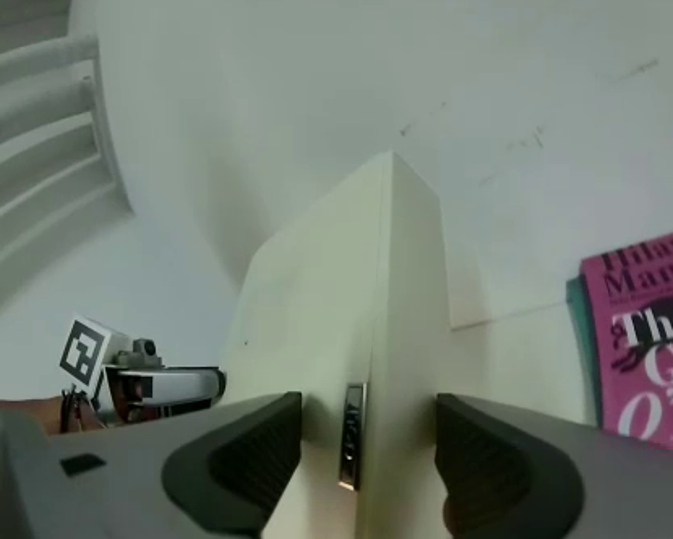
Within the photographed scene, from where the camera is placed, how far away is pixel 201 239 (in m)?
0.670

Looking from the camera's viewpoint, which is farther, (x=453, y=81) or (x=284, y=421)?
(x=453, y=81)

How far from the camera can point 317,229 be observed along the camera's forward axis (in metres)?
0.143

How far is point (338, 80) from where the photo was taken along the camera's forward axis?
0.272 metres

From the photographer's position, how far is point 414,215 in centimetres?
11.6

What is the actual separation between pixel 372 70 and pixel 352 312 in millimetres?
298

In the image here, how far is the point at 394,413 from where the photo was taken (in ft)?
0.260

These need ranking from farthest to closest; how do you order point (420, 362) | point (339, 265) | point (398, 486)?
point (339, 265) → point (420, 362) → point (398, 486)

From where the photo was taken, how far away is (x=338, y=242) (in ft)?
0.410

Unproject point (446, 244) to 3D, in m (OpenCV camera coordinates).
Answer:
(0.156, -0.036, 0.325)

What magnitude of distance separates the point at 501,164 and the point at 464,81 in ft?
0.338

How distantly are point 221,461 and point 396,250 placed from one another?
0.313ft

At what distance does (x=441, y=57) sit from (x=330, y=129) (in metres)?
0.171

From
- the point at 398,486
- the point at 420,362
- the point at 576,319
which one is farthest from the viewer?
the point at 576,319

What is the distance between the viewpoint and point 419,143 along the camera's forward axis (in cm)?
27.1

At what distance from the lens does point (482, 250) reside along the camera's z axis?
0.301 metres

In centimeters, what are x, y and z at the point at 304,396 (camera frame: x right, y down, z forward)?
(-1.6, 5.8, 10.5)

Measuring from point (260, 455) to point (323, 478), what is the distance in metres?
0.033

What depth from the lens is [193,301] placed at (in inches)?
38.98

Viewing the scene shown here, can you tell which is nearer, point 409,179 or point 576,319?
point 409,179

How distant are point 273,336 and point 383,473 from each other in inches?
3.66

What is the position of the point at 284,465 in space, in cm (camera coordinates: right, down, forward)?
(-2.2, 7.5, 8.0)
